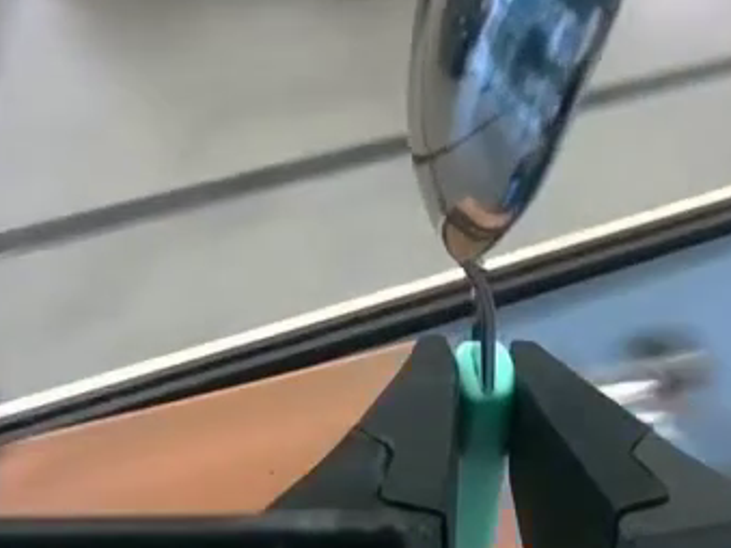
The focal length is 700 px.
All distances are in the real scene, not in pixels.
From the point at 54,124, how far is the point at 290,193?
2.668 ft

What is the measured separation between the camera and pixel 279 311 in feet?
5.099

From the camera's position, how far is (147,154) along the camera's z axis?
1.959 meters

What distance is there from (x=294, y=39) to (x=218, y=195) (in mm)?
687

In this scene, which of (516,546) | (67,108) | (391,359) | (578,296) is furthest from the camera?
(67,108)

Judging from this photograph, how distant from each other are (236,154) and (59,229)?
1.583 feet

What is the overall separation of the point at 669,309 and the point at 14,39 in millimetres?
2527

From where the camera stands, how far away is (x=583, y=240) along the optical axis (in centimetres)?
49.3

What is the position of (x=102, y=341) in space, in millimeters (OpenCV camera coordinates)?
(-571, 147, 1573)

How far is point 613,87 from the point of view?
190.0cm

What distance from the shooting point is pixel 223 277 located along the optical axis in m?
1.644

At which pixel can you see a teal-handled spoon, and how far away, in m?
(509,48), 0.082 m

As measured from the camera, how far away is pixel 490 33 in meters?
0.082

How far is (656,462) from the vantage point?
6.6 centimetres

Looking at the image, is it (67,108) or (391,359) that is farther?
(67,108)

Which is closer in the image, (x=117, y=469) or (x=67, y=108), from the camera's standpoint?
(x=117, y=469)

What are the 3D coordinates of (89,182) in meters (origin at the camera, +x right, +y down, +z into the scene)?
(-0.737, -0.248, 1.921)

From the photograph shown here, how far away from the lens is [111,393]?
45.9cm
